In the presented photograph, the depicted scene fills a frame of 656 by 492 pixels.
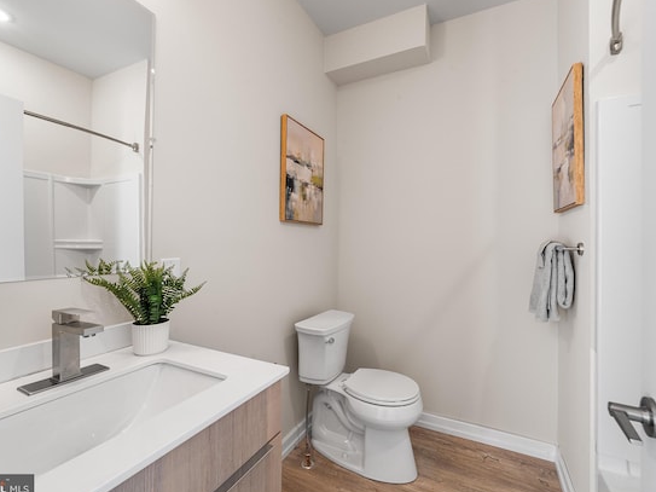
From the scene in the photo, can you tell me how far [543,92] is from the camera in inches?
70.4

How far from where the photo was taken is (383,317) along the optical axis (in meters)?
2.27

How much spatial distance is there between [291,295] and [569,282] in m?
1.39

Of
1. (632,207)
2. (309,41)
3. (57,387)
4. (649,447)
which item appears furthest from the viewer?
(309,41)

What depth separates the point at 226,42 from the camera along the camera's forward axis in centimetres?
143

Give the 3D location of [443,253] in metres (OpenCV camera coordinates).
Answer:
(0.76, 0.05, 2.07)

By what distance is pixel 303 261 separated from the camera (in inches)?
79.3

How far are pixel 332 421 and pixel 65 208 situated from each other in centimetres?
166

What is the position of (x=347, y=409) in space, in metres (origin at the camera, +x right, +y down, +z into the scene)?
(0.11, 0.91, 1.80)

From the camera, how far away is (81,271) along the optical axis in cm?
97

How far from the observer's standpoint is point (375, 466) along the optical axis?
1.65 metres

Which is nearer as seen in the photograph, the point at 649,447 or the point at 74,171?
the point at 649,447

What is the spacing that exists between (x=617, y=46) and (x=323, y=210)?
62.7 inches

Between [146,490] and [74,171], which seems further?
[74,171]

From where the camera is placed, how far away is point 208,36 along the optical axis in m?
1.34

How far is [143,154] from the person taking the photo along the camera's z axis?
110cm

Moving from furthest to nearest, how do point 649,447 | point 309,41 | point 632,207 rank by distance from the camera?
1. point 309,41
2. point 632,207
3. point 649,447

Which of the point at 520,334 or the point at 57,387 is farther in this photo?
the point at 520,334

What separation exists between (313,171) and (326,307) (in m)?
0.95

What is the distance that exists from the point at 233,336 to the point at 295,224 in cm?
74

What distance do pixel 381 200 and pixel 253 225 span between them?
1037 mm

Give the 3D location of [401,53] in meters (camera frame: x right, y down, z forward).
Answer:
(0.46, -1.19, 1.98)

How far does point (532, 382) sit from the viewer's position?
183 cm
